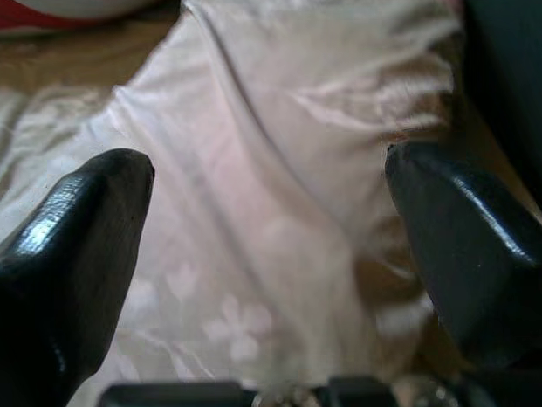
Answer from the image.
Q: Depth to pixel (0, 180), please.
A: Seen from the camera, pixel (0, 180) lies at a depth of 16.5 in.
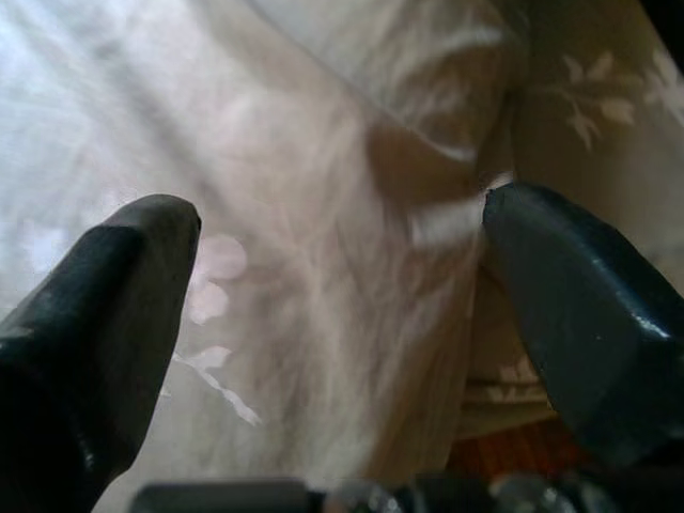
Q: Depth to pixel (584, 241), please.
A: Seen from the camera, pixel (584, 241) lies at a depth of 2.7 in.
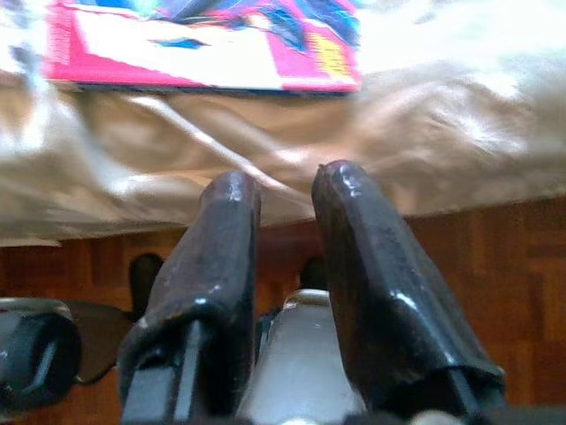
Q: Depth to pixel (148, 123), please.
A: Seen from the camera, pixel (148, 123) lies at a depth of 9.4 in.
